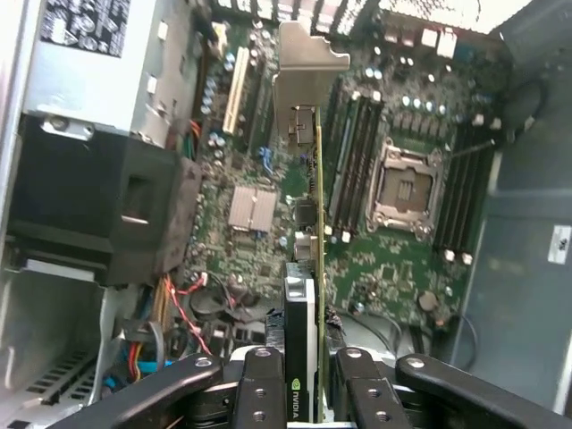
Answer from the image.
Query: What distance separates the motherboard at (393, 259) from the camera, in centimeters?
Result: ~38.5 centimeters
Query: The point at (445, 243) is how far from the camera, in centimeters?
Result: ~38.3 centimeters
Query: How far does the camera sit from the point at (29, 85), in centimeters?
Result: ~21.6 centimeters
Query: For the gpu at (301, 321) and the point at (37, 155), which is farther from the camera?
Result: the point at (37, 155)
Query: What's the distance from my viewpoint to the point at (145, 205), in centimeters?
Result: ~24.2 centimeters
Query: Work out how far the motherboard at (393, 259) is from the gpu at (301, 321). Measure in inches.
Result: ~11.3 inches
